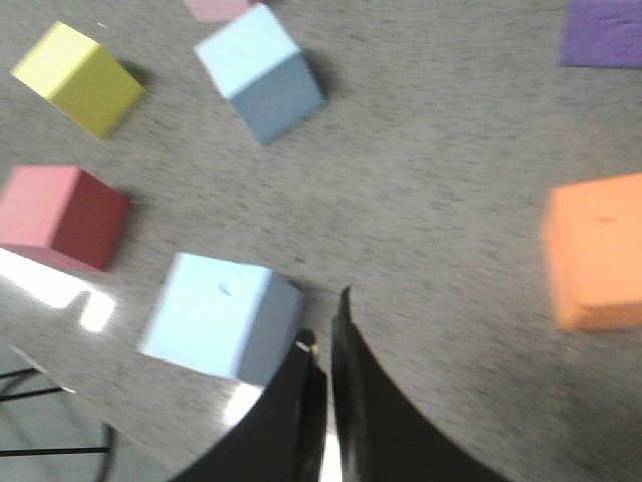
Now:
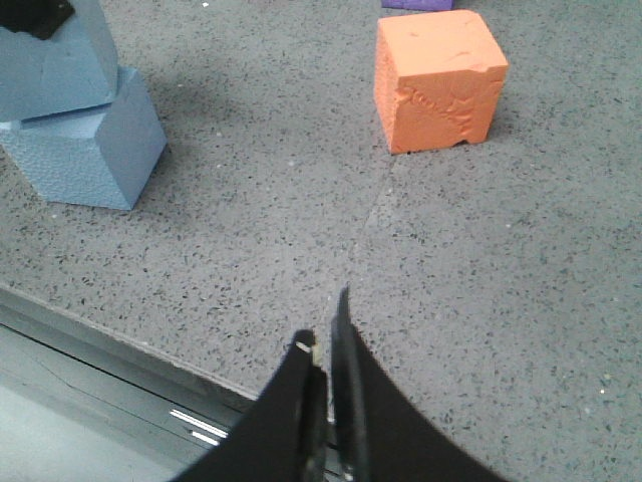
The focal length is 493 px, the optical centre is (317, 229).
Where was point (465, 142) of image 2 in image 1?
out of view
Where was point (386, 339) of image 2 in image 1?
out of view
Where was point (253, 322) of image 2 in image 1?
out of view
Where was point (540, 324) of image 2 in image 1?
out of view
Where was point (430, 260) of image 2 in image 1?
out of view
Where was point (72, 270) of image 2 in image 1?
hidden
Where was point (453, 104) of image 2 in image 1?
out of view
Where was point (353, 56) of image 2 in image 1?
[514, 161]
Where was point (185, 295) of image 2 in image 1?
out of view
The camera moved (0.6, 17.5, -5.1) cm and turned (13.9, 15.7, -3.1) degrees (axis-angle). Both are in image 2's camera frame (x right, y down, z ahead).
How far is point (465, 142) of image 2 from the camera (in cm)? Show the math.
Match in image 1: out of view, so can't triangulate
Estimated depth ≈ 32.4 cm
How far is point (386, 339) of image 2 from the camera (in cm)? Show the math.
Match in image 1: out of view, so can't triangulate
Estimated depth ≈ 24.5 cm
